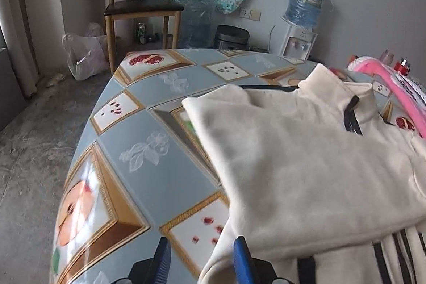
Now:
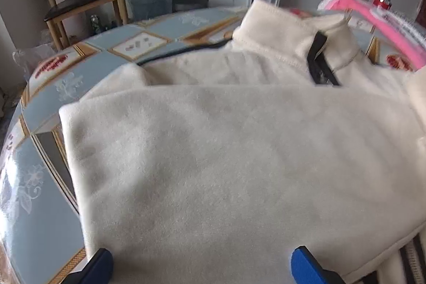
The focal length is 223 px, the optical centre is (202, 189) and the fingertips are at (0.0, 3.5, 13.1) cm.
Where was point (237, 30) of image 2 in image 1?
[301, 82]
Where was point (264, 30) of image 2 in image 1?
[320, 87]
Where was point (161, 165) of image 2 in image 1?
[268, 154]
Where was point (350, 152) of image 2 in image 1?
[365, 174]
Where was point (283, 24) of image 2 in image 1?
[333, 85]
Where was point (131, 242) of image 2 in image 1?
[258, 191]
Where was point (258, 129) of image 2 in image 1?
[317, 149]
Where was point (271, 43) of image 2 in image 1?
[323, 97]
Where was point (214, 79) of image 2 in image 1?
[288, 112]
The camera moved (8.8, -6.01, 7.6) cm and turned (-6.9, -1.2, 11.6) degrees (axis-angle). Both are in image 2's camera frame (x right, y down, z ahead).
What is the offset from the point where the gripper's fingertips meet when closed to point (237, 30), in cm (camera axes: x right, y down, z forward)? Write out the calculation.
Match in image 1: (301, 82)
Lens distortion: too large to triangulate
Depth ≈ 20.3 cm
Right of the camera ≈ 3.9 cm
Down from the camera ≈ -18.0 cm
Offset = (right, down, depth) − fingertips = (3.9, -18.0, 20.3) − (0.0, 3.5, 13.1) = (3.9, -21.5, 7.2) cm
Between the fingers? no
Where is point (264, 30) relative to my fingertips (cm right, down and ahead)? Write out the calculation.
Match in image 1: (320, 87)
Lens distortion: too large to triangulate
Depth ≈ 18.7 cm
Right of the camera ≈ 6.6 cm
Down from the camera ≈ -16.9 cm
Offset = (right, down, depth) − fingertips = (6.6, -16.9, 18.7) − (0.0, 3.5, 13.1) = (6.6, -20.4, 5.6) cm
Between the fingers? no
